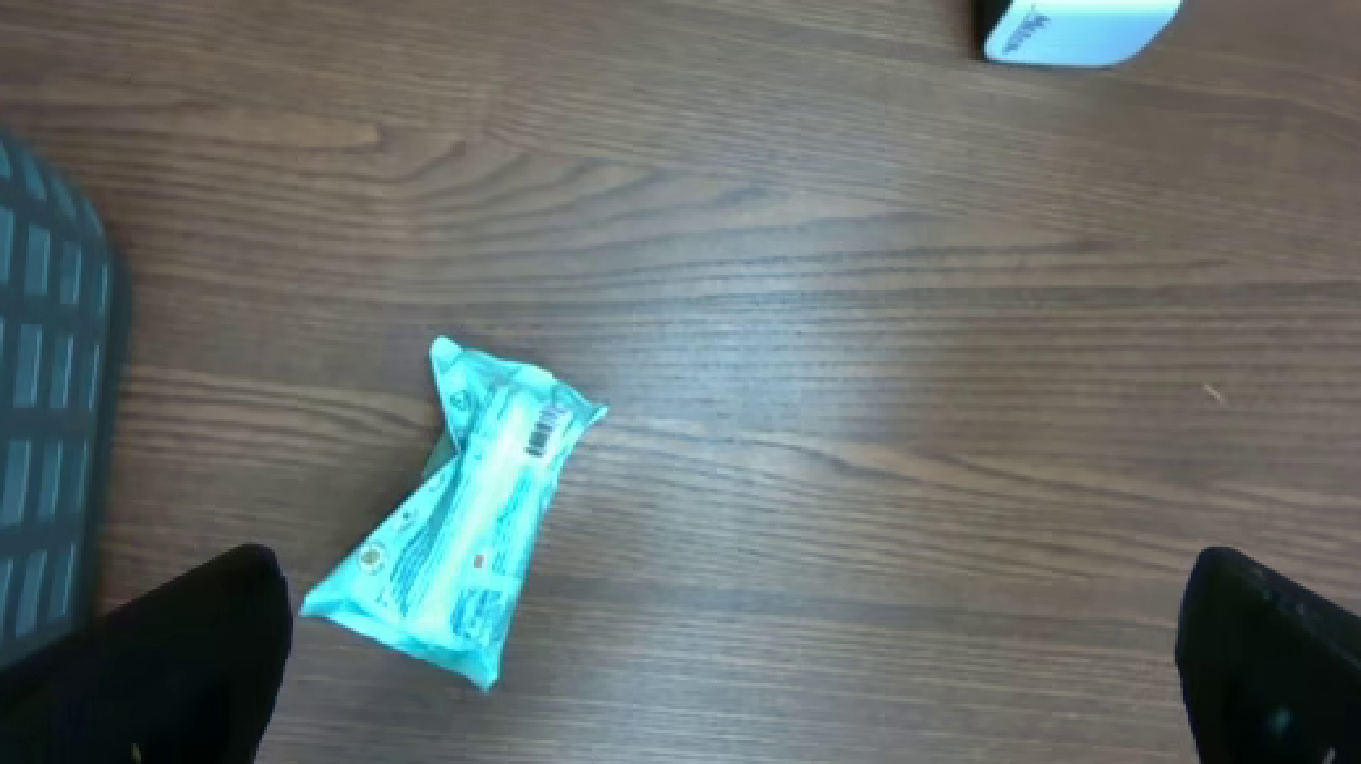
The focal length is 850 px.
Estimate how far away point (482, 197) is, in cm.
40.1
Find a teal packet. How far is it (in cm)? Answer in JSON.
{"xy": [422, 590], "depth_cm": 33.5}
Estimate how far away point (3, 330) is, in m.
0.259
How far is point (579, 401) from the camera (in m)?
0.379
